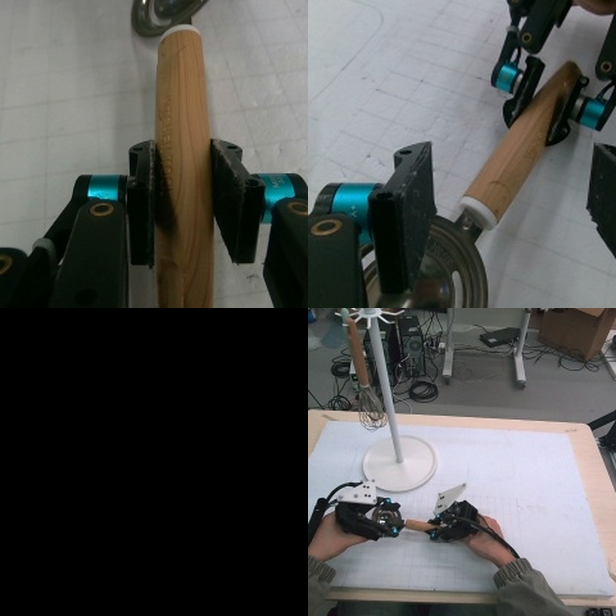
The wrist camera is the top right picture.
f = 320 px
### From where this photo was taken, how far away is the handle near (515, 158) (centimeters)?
Maybe 15.5cm.

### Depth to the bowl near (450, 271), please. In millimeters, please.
Close to 140mm.

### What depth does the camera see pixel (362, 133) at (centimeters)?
20.0cm, roughly.

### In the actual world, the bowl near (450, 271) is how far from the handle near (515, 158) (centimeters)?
Just about 5.9cm.

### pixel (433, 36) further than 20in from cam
No.

